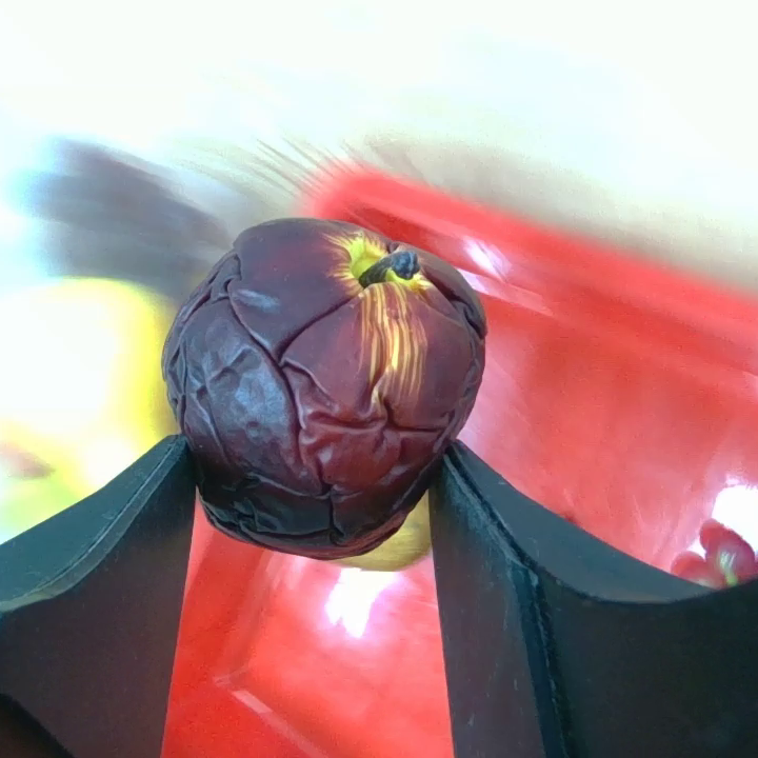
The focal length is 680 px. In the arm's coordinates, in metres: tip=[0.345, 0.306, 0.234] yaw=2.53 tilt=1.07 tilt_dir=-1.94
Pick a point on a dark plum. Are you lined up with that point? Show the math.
Dark plum: pixel (322, 386)
Where the gripper would land if it went straight down: (304, 454)
Error right in the picture ≈ 0.018 m
Error up in the picture ≈ 0.010 m
Picture right, in the arm's axes = (cos(yaw), sin(yaw)) = (cos(2.53), sin(2.53)) = (-0.819, 0.574)
Picture up, in the arm's axes = (-sin(yaw), cos(yaw)) = (-0.574, -0.819)
Move = error right * picture right + error up * picture up = 0.018 * (-0.819, 0.574) + 0.010 * (-0.574, -0.819) = (-0.020, 0.002) m
New position = tip + move = (0.345, 0.306) + (-0.020, 0.002) = (0.325, 0.308) m
Length of the move = sqrt((-0.020)^2 + 0.002^2) = 0.02010 m
Lined up (within 0.02 m)? 0.02010 >= 0.02, so no
